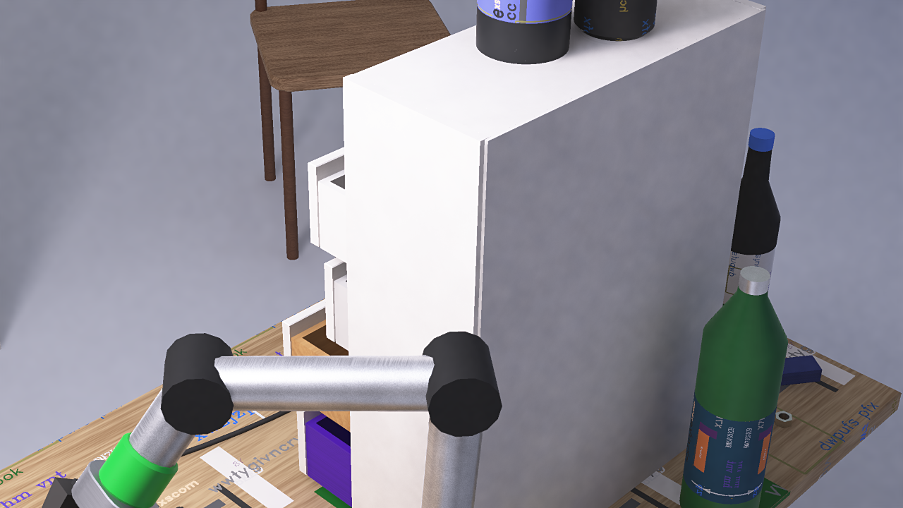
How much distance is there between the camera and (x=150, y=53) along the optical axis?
4285 mm

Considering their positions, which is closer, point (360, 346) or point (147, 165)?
point (360, 346)

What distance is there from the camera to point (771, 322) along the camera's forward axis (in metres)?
1.47

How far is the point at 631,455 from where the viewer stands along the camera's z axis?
160.8 centimetres

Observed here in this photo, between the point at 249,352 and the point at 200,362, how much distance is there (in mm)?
706

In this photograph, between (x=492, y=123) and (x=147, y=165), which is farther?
(x=147, y=165)

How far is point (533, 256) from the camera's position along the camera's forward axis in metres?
1.30

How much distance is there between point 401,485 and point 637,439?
29.4cm

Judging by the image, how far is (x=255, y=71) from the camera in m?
4.19

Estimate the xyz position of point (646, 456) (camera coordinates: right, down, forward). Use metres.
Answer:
(0.222, 0.231, 1.638)

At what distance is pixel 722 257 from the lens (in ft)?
5.18

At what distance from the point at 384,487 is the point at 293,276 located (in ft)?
5.96

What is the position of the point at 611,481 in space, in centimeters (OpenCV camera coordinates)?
(17.8, 25.3, 159.7)

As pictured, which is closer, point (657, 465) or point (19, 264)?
point (657, 465)

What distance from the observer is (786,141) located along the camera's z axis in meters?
3.89

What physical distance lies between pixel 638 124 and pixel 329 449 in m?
0.51

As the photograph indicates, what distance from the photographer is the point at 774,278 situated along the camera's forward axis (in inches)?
130.31
